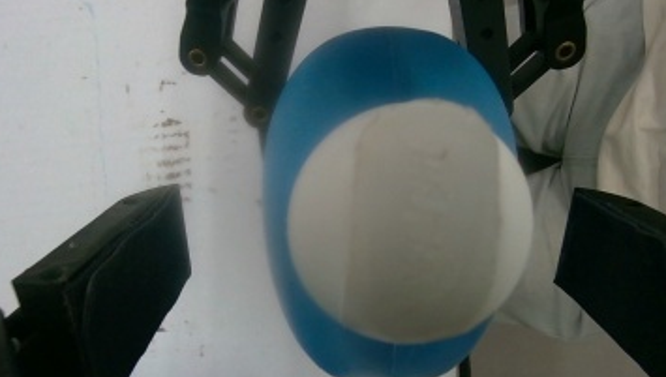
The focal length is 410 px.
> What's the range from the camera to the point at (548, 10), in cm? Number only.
8.7
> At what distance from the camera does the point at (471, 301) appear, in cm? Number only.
5.1
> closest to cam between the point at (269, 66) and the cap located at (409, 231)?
cap located at (409, 231)
